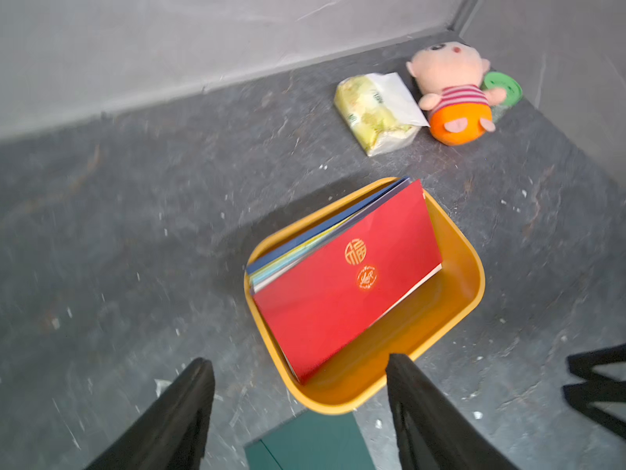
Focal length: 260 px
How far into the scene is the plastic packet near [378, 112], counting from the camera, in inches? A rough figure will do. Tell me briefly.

From the lens, the plastic packet near [378, 112] is about 16 in away.

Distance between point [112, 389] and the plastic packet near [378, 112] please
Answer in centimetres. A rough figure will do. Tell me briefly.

From point [112, 389] to the plastic packet near [378, 112] it is 47 cm.

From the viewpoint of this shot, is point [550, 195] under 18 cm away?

No.

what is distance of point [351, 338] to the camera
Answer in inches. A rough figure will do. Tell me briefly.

The camera is separated from point [351, 338] by 11 in.

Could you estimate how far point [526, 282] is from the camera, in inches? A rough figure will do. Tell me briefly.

The distance from the camera to point [526, 282] is 15 in.

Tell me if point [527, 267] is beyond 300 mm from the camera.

Yes.

